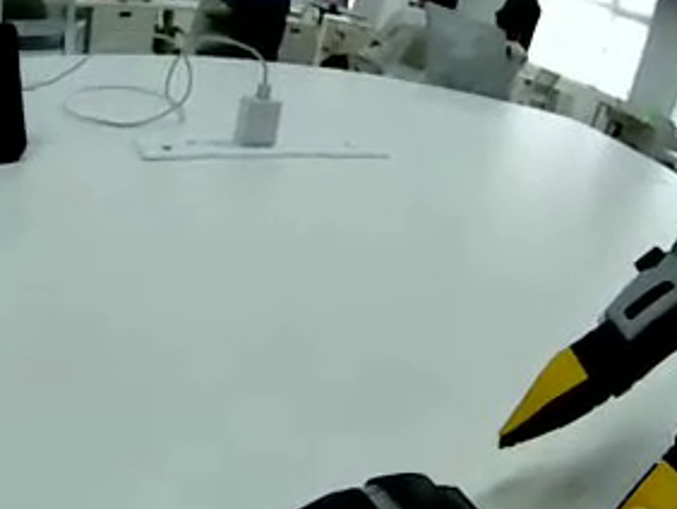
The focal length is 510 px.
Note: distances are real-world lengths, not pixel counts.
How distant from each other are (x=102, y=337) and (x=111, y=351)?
0.49 inches

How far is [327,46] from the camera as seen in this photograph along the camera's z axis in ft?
11.909

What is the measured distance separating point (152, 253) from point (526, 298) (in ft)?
0.904

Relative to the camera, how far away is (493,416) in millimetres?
253

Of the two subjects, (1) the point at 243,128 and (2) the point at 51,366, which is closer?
(2) the point at 51,366

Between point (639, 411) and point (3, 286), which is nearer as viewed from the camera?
point (3, 286)

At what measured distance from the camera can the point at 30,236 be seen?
0.298 meters

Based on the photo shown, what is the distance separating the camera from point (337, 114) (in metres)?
0.761

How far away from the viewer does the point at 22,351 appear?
21.4cm

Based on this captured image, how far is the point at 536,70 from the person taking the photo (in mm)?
5299

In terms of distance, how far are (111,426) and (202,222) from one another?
20.0 cm

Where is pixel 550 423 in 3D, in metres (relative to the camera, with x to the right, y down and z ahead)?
(0.092, 0.073, 0.200)

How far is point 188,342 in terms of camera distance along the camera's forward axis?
253mm

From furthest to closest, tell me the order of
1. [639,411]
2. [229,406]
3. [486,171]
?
1. [486,171]
2. [639,411]
3. [229,406]

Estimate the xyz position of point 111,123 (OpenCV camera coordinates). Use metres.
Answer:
(-0.254, -0.148, 0.522)

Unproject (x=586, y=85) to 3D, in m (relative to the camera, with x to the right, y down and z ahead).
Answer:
(2.784, -1.929, 5.053)

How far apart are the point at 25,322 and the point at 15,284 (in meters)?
0.038

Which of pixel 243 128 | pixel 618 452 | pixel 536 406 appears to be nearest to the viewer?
pixel 536 406

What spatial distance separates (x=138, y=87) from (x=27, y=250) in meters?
0.474

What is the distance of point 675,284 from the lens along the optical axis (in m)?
0.192

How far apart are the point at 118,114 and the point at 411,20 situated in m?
1.432

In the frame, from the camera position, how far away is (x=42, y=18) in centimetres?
237.8
